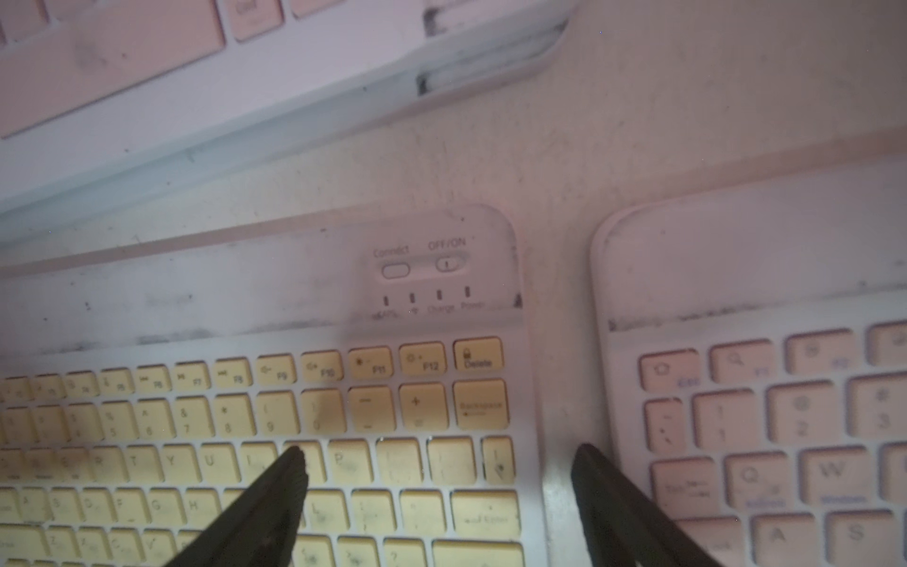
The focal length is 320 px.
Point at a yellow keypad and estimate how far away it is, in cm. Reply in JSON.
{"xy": [370, 361], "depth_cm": 10.2}
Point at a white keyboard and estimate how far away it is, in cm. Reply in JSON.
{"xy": [193, 353], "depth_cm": 11.4}
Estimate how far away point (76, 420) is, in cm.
12.8
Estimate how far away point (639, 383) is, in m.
0.088
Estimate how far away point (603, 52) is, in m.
0.082
